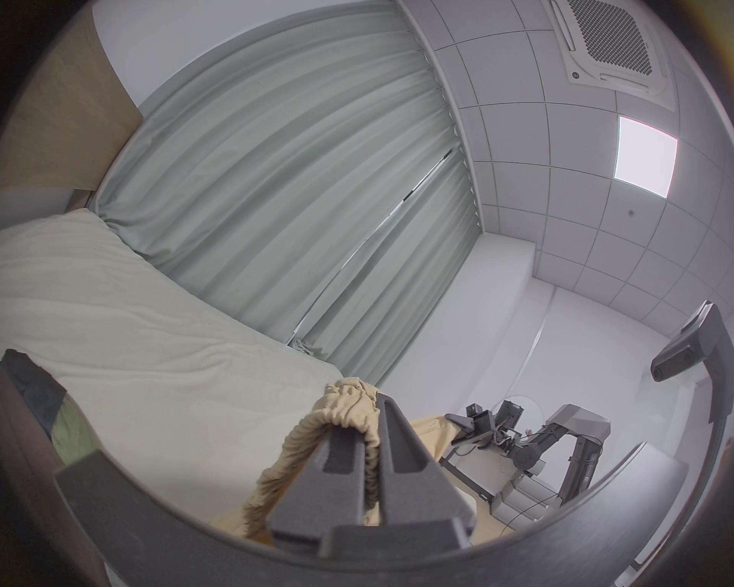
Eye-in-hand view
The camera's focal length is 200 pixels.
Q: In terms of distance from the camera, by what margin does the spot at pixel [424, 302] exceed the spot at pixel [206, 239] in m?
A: 1.34 metres.
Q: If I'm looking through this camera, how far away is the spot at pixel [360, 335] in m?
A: 1.81 metres.
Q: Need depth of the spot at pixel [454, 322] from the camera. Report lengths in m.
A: 2.20 metres.
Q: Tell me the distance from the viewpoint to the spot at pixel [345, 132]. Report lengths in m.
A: 1.02 metres.
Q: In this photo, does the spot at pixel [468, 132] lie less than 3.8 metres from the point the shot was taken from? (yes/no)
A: Yes.
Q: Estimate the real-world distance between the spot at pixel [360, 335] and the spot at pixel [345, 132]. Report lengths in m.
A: 1.60 metres.
